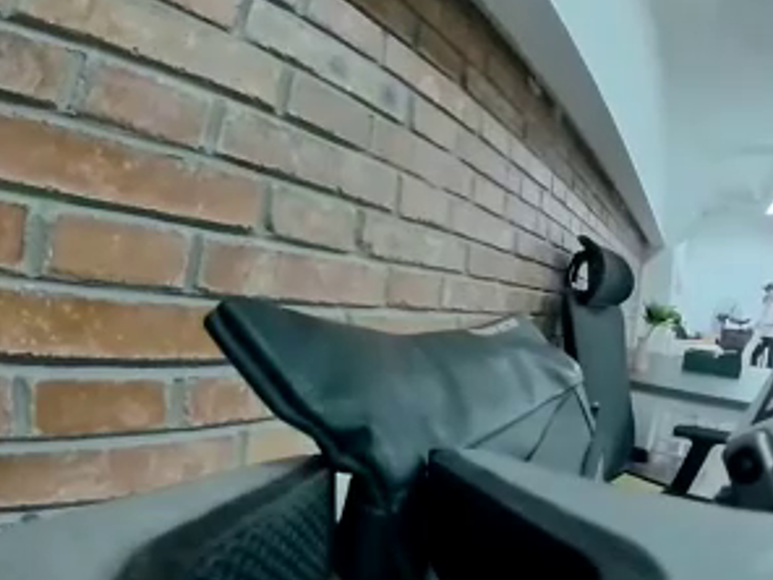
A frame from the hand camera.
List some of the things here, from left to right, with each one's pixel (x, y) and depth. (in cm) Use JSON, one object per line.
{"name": "black office chair", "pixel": [599, 280], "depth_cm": 83.5}
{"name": "green potted plant", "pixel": [656, 317], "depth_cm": 132.9}

